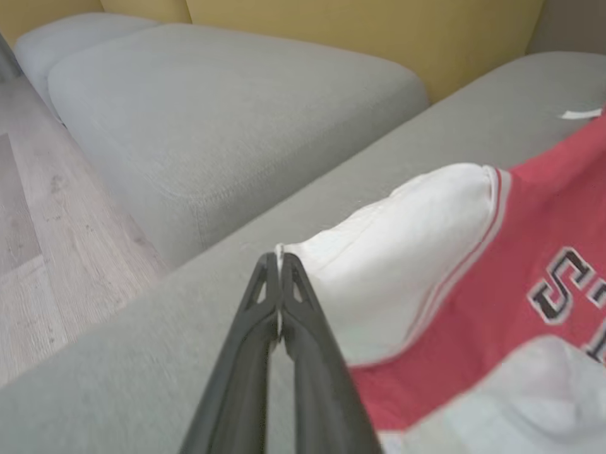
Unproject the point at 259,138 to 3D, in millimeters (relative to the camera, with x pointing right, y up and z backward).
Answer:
(-63, 129, -449)

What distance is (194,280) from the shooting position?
10.00 inches

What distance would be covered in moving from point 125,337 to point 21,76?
3274 millimetres

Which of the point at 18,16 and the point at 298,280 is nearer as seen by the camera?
the point at 298,280

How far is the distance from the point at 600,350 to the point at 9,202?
152.5 centimetres

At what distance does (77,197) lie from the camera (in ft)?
3.30

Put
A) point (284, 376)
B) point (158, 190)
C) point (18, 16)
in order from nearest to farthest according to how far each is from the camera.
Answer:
point (284, 376)
point (158, 190)
point (18, 16)

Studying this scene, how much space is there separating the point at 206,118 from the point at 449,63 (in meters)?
0.48

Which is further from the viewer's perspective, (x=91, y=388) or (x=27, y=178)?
(x=27, y=178)

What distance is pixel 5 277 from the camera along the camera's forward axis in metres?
0.77

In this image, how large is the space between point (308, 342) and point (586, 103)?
0.49 metres

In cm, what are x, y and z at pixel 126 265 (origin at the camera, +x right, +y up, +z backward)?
(-46.2, -10.0, -76.7)

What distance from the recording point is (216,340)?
8.17 inches

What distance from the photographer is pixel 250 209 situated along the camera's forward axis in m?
0.41

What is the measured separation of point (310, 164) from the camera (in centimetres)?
45.9

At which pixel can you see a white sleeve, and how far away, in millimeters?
(413, 232), 145 millimeters

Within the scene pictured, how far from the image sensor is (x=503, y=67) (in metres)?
0.53

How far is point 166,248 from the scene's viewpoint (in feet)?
1.47
